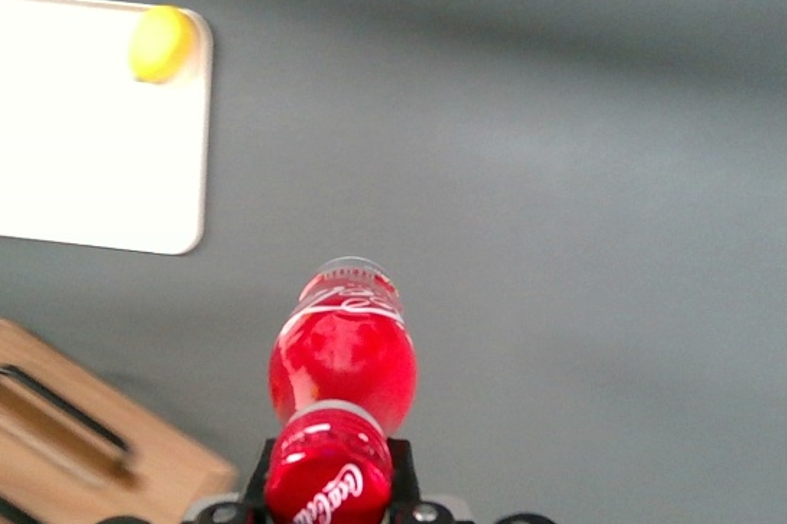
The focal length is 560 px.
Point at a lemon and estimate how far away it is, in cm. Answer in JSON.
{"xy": [164, 33], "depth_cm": 54.5}
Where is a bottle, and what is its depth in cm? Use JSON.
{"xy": [344, 359], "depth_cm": 16.4}
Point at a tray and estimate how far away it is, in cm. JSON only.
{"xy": [56, 148], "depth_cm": 60.9}
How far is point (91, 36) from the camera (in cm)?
59.0
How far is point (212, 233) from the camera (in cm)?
62.1
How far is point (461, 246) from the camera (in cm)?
61.6
